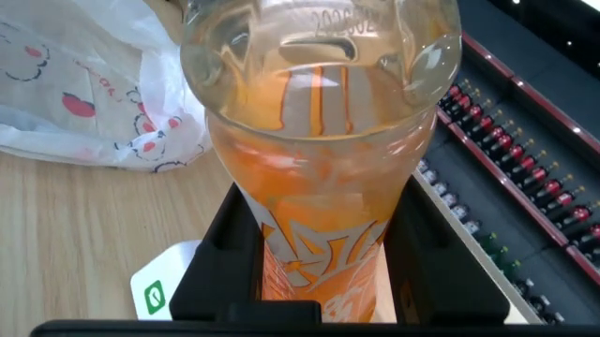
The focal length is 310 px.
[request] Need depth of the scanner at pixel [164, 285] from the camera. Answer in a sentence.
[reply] It's 0.176 metres away.
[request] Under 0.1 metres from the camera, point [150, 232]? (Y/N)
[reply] N.
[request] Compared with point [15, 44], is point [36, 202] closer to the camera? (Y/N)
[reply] Y.
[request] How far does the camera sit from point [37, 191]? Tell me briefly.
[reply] Maybe 0.204 metres.
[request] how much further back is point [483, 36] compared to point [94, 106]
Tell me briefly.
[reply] Estimated 1.477 metres.
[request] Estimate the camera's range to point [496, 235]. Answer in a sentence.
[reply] I'd say 1.617 metres.
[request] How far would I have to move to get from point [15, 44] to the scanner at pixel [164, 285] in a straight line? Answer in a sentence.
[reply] It comes to 0.279 metres.
